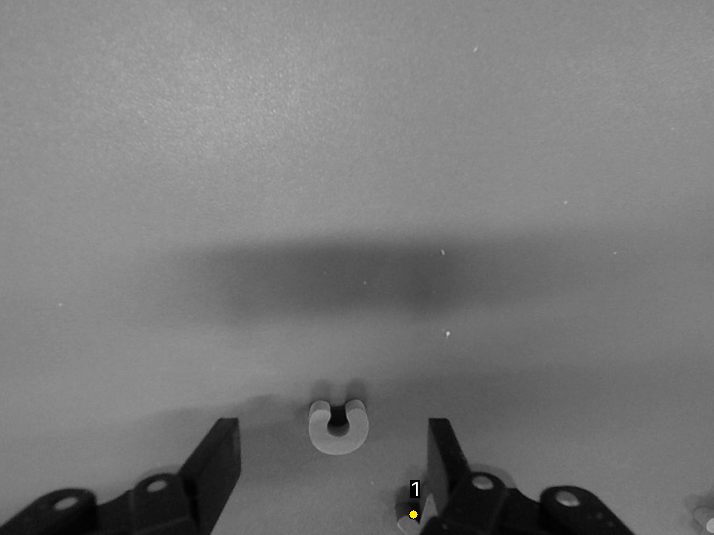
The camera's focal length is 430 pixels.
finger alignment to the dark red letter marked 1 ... right by 1in, down by 2in
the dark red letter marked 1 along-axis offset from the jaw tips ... 1in
